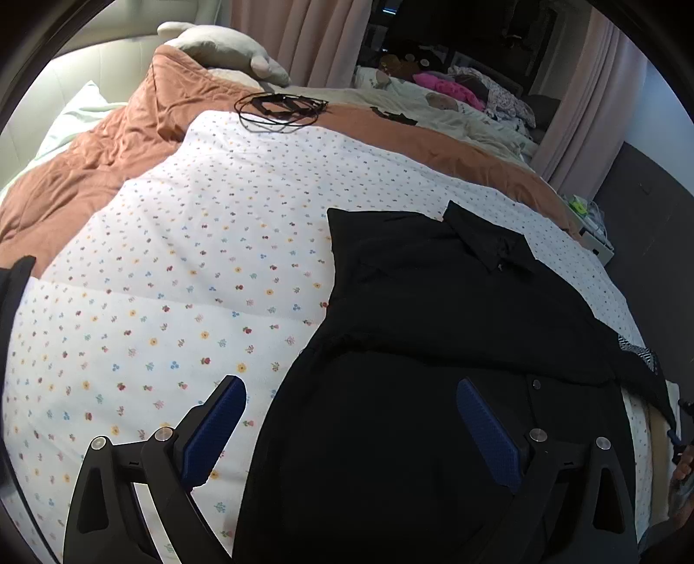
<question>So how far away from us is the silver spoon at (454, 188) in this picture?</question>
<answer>I can't tell, because I don't see any silver spoon.</answer>
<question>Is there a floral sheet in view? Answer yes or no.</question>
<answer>Yes.</answer>
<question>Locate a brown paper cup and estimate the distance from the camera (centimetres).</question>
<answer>No brown paper cup in view, so I can't say.</answer>
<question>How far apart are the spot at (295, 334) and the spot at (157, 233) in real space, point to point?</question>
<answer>23 cm.</answer>
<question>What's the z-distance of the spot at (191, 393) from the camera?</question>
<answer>16 cm.</answer>
